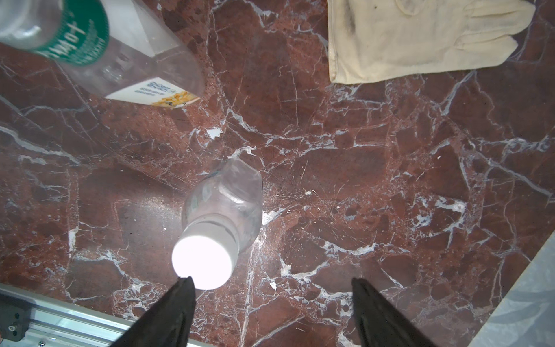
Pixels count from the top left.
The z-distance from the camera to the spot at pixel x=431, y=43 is 0.24 m.
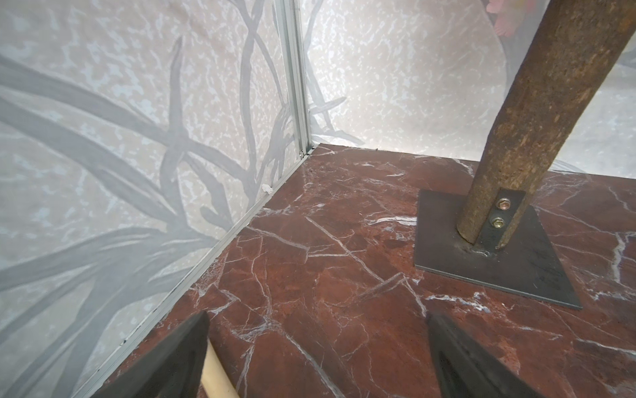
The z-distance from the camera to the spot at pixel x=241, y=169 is 0.40 m.
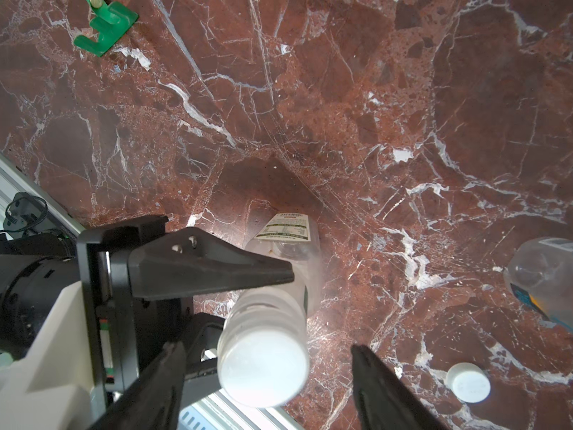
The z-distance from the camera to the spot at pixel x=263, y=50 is 0.28 m.
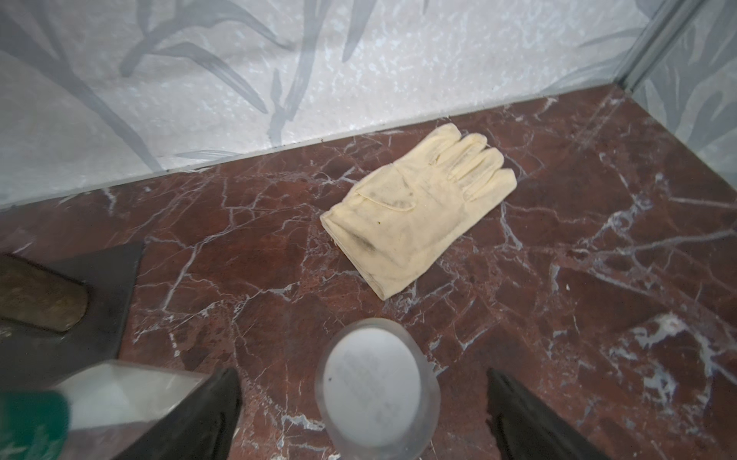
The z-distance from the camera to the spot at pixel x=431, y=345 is 0.26 m.
